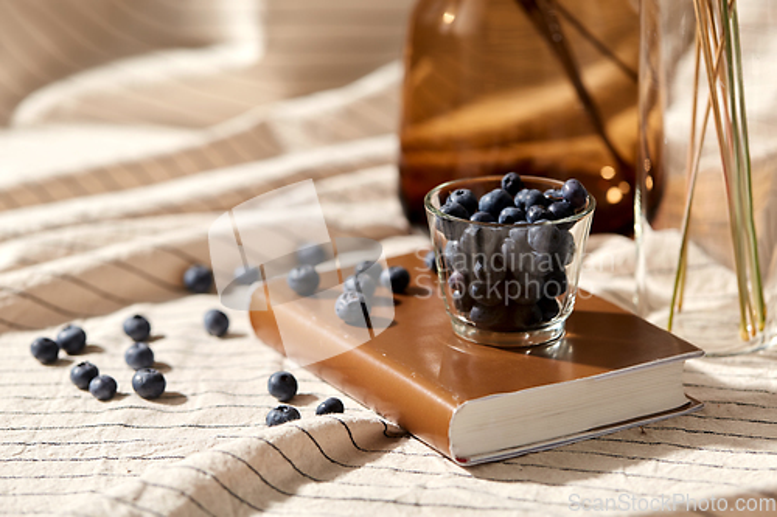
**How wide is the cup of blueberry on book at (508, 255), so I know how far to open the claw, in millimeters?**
Maybe 78mm.

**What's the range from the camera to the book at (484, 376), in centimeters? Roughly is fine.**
55cm, roughly.

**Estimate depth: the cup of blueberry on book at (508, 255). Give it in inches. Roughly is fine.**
The camera is 22in from the cup of blueberry on book at (508, 255).

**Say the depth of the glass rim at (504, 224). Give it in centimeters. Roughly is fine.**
Looks like 55cm.

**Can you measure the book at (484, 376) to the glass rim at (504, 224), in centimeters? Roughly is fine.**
Just about 7cm.

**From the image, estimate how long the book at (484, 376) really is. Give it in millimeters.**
That's around 199mm.

